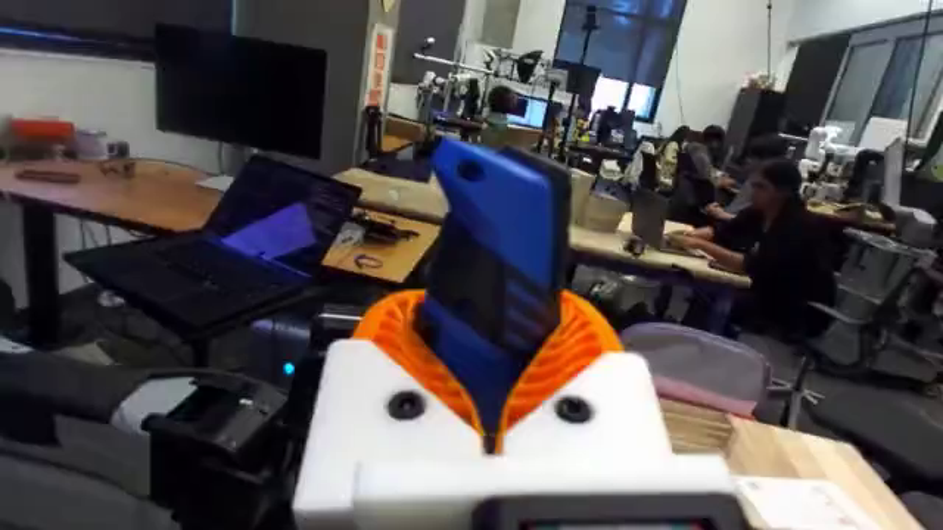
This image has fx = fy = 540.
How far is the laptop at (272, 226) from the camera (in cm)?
89.7
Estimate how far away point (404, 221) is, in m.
1.77
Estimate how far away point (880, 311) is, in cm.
219.2
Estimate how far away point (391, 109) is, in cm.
396.1
